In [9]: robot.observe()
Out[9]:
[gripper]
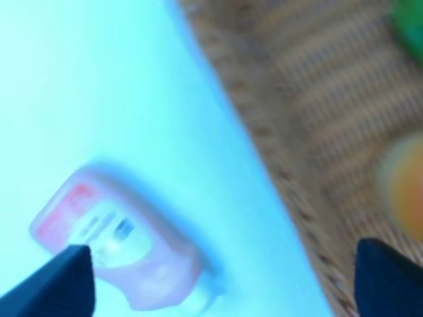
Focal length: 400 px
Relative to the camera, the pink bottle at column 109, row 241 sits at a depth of 233mm.
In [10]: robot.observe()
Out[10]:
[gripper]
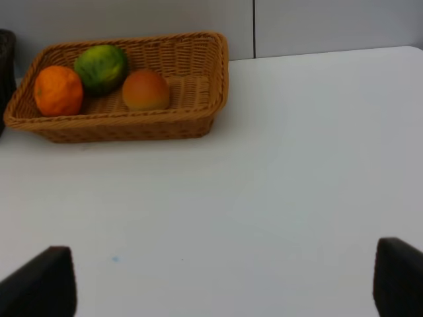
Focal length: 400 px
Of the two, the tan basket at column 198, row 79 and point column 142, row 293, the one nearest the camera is point column 142, row 293.
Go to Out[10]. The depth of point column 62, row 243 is 454mm.
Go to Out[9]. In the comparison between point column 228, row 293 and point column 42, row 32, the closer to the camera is point column 42, row 32.
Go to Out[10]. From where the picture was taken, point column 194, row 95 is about 617mm away.
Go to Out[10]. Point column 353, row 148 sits 520mm from the camera.
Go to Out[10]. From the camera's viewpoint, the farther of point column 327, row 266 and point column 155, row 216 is point column 155, row 216.
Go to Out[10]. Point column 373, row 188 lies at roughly 470mm from the camera.
